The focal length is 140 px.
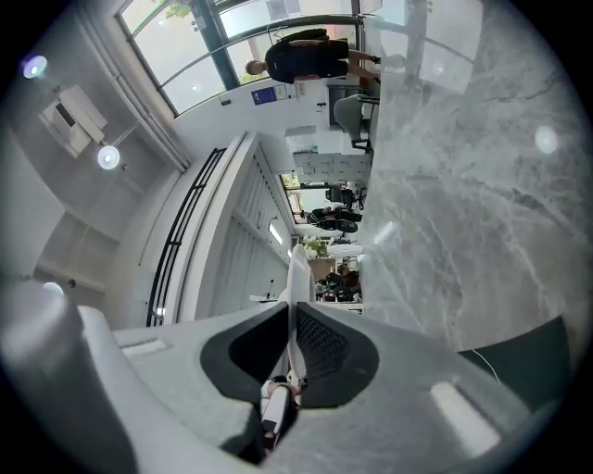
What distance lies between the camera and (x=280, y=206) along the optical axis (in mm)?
5326

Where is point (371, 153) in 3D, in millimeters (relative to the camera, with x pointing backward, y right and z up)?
(-2559, 1674, 1792)

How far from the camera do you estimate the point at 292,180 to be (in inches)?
177.03

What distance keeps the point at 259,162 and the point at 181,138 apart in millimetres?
2389

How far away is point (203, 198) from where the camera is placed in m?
1.95

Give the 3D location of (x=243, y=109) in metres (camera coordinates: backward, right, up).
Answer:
(-2.288, -1.088, 2.694)

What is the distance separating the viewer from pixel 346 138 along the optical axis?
229.9cm

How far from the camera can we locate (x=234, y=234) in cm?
268.3

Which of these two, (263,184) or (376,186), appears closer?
(376,186)

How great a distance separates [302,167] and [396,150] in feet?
10.32

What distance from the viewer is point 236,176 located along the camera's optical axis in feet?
7.25

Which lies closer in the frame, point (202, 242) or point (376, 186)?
point (376, 186)

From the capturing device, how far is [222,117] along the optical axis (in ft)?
7.87

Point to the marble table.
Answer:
(463, 204)

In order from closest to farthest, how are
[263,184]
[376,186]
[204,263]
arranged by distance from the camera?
1. [376,186]
2. [204,263]
3. [263,184]

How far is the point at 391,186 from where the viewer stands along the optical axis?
41.4cm

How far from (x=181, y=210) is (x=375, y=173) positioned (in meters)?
3.25

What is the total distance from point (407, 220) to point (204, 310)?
7.088 feet
